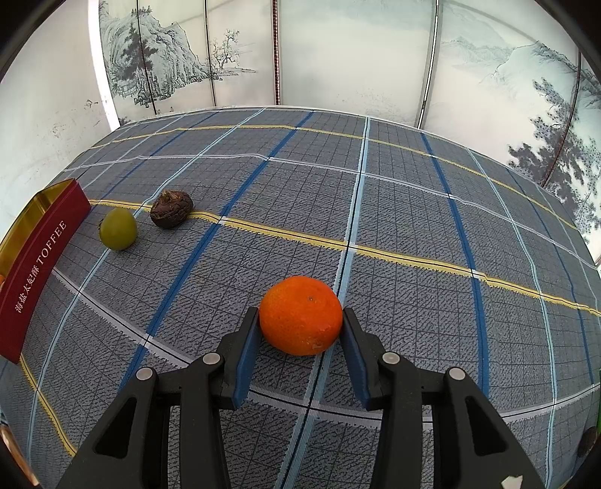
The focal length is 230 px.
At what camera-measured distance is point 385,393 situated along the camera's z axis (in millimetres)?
62

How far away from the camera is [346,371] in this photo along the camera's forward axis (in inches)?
4.27

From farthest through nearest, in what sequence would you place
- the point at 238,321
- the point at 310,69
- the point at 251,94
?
the point at 251,94 > the point at 310,69 > the point at 238,321

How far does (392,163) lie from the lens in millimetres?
248

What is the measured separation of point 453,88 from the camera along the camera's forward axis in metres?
0.434

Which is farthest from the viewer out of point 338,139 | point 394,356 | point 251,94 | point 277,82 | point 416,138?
point 251,94

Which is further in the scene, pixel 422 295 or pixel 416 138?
pixel 416 138

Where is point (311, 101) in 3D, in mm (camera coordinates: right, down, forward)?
(46, -524, 662)

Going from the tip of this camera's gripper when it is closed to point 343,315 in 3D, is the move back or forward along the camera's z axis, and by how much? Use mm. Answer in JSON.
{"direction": "back", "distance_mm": 21}

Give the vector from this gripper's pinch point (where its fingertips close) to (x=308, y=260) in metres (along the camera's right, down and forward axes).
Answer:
(0.006, -0.033, 0.025)

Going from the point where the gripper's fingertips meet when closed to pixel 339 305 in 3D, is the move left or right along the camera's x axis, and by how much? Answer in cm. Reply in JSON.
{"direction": "right", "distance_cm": 1.8}

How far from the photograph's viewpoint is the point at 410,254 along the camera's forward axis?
157 mm

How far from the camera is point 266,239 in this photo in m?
0.166

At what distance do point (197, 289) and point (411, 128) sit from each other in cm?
43.5

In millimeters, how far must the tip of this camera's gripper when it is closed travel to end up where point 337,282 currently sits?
33

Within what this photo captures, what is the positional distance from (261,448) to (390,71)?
2.711 feet

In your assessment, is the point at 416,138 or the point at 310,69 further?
the point at 310,69

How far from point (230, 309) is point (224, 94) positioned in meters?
1.107

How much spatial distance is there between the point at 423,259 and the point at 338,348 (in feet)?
0.305

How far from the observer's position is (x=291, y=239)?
0.166 m

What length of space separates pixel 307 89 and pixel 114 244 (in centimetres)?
75.4

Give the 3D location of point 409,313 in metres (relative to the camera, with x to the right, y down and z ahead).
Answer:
(0.068, 0.036, 0.127)

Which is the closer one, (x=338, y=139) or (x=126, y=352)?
(x=126, y=352)

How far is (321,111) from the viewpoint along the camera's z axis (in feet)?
1.233

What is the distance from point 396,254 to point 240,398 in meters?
0.138

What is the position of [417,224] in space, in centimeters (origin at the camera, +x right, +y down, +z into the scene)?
(10.2, -2.7, 17.8)

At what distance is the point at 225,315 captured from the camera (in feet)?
0.421
